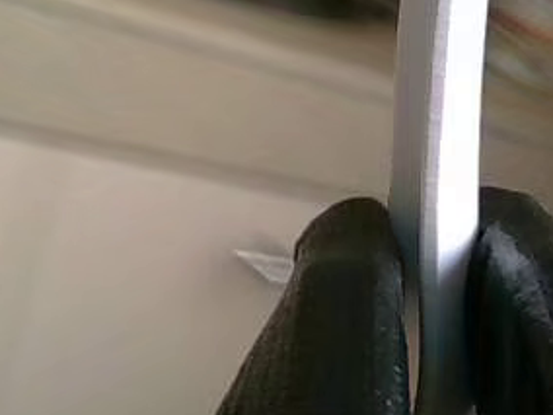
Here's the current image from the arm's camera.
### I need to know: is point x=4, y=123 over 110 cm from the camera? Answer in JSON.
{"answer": false}

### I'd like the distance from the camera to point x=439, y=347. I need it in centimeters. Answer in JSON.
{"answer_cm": 8.2}

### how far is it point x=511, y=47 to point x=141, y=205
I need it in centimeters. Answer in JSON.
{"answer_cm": 31.0}

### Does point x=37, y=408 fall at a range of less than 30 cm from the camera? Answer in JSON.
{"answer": false}

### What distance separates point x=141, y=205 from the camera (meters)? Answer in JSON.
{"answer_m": 0.475}

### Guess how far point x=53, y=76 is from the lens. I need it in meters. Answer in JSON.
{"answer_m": 0.421}

